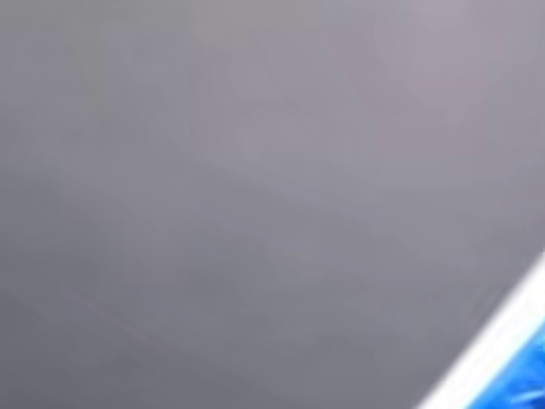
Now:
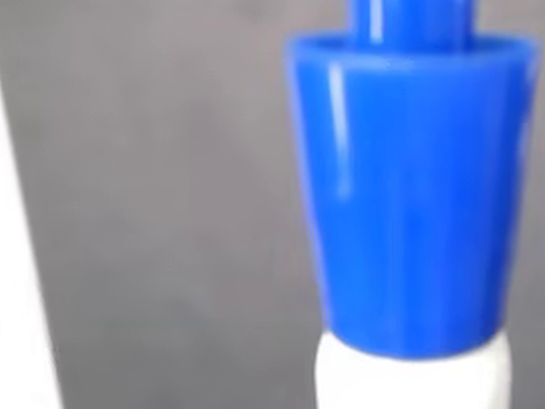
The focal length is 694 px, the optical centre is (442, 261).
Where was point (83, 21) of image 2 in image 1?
out of view
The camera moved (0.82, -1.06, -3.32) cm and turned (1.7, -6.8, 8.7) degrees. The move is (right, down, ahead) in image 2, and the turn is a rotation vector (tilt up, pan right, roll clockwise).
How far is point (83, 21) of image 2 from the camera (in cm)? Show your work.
In image 1: out of view, so can't triangulate
Estimated depth: about 16.8 cm
